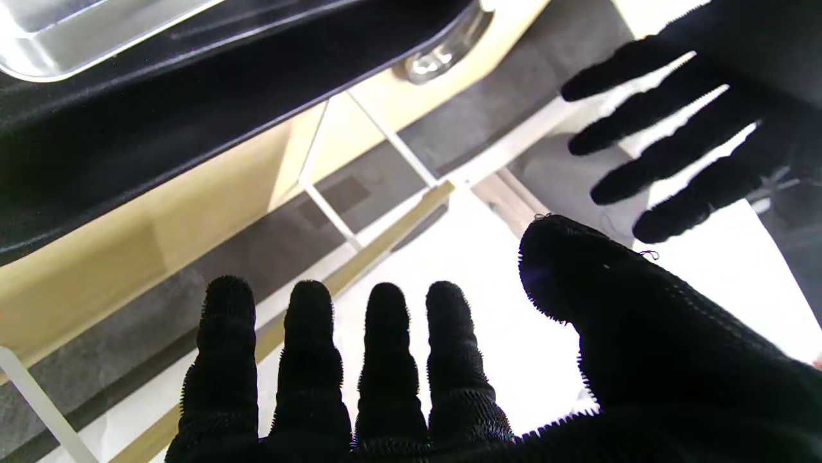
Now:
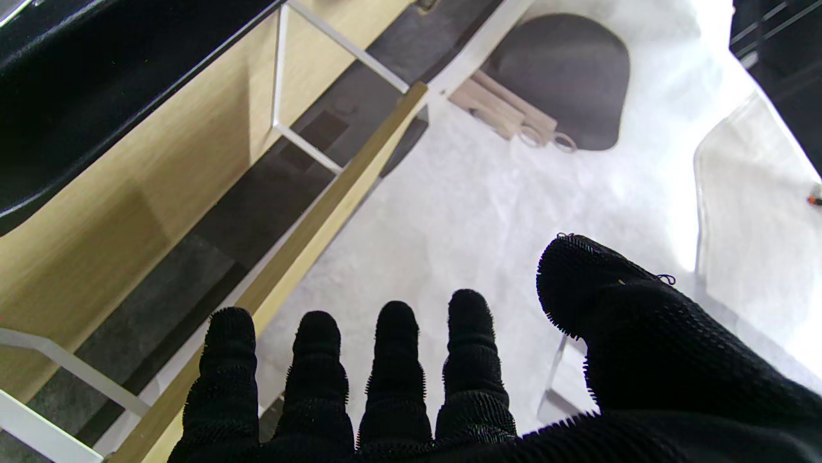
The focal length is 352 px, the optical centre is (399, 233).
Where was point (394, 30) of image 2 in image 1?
[433, 116]
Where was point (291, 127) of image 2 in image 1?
[315, 185]
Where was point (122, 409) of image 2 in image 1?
[56, 443]
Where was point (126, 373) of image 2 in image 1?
[76, 402]
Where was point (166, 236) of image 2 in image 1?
[164, 265]
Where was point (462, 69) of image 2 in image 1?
[489, 163]
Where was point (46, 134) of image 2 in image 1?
[78, 173]
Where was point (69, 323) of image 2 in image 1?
[37, 336]
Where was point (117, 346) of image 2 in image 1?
[77, 370]
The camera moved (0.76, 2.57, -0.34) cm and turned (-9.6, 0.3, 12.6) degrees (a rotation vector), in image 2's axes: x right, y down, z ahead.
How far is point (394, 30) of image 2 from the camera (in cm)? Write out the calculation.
In image 1: (433, 116)
Lens distortion: small
With the camera's turn undone = (433, 116) rotated by (9.6, -0.3, -12.6) degrees = (399, 42)
Parallax in y = 42 − 30 = 12 px
Pixels from centre = 42 − 233 = -191 px
Depth = (focal length × move down − pixels from centre × move ahead) / parallax = (352 × 2.57 − (-191) × (-0.34)) / 12 = (904.64 − 64.94) / 12 = 839.7 / 12 = 70.0 cm
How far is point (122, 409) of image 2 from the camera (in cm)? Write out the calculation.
In image 1: (56, 443)
Lens distortion: too large to triangulate
Depth ≈ 38.0 cm
